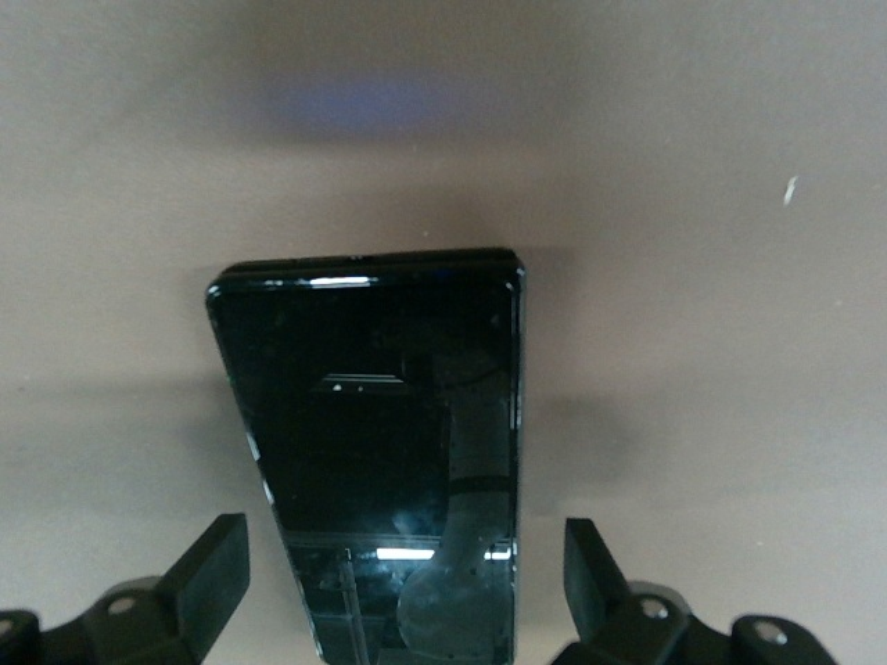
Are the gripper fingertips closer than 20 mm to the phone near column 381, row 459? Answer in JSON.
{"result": false}

